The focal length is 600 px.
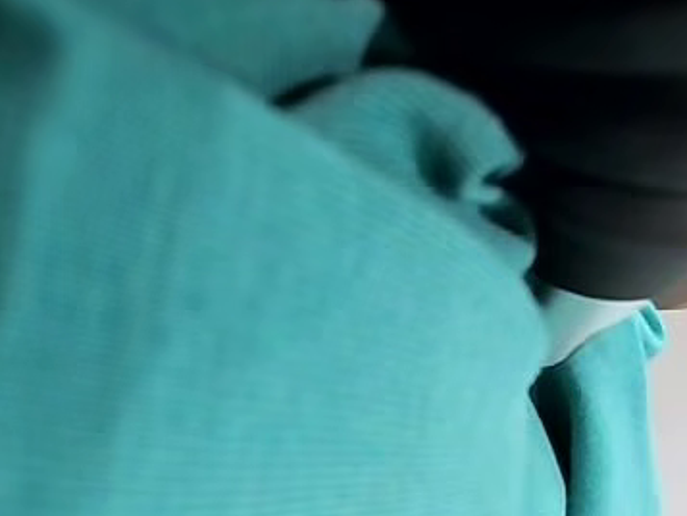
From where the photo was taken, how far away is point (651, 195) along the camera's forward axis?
8.5 cm

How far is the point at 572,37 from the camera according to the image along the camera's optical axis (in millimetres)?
70

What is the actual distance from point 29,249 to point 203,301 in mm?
14

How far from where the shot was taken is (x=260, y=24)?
0.064 metres

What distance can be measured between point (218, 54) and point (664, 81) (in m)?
0.049

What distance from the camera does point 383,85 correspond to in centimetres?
6.6

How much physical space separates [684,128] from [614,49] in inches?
0.58

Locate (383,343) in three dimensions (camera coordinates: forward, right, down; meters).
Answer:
(0.065, 0.004, 0.009)

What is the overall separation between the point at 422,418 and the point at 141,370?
0.033 m

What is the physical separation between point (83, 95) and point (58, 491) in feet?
0.103

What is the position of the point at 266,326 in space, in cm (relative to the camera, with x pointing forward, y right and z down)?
(5.7, -0.7, 0.7)

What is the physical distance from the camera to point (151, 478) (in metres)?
0.050

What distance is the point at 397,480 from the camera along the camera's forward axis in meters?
0.067

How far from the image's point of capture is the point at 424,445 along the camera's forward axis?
0.225 feet

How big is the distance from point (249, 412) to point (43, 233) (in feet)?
0.078

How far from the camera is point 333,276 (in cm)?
6.1

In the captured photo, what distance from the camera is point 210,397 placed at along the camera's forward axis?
0.054 metres

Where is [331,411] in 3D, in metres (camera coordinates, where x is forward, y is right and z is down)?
(0.061, -0.001, 0.016)
